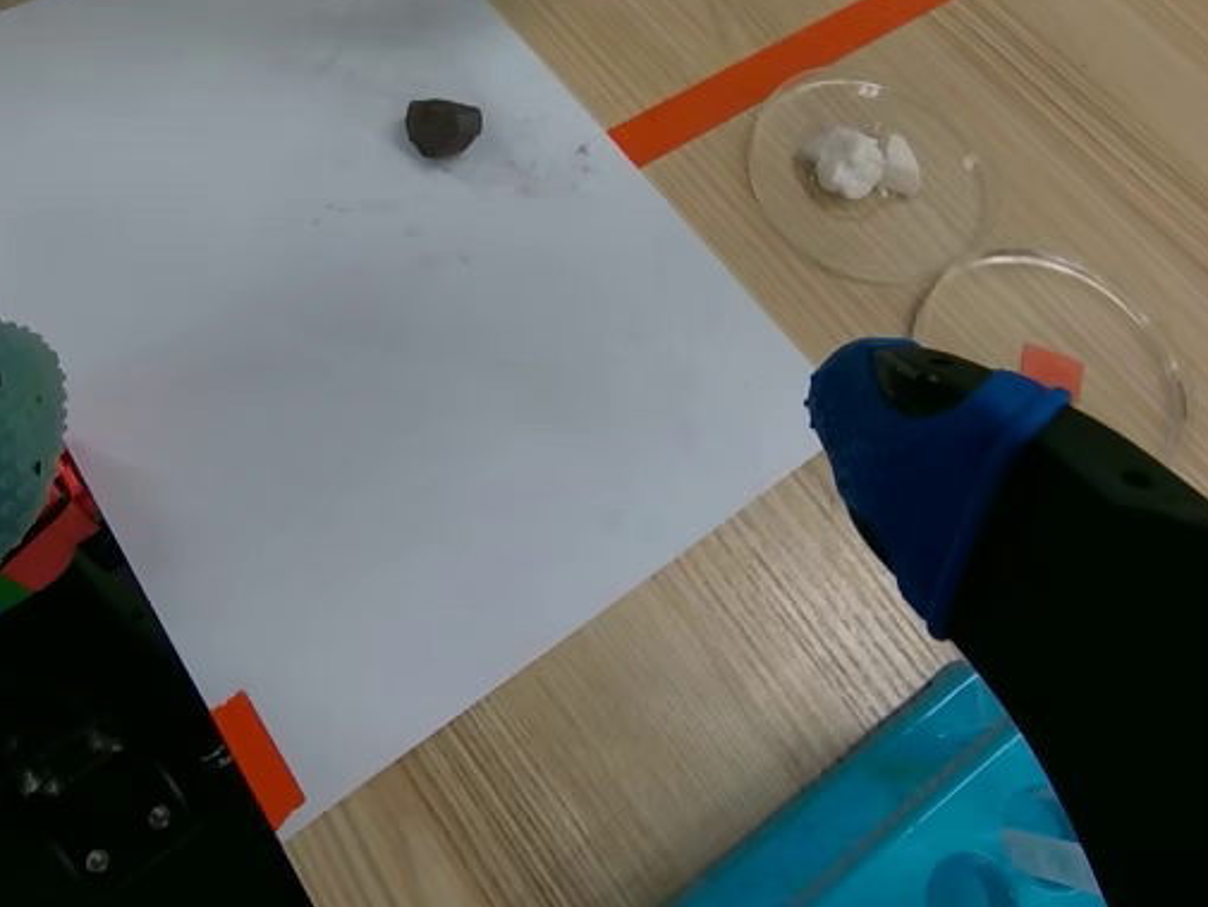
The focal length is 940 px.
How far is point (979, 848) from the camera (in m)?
0.238
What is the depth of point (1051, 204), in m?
0.355
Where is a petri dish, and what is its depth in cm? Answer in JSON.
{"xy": [883, 238], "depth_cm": 34.1}
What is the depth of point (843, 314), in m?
0.326
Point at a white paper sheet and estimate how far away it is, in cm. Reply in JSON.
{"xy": [405, 410], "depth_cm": 29.7}
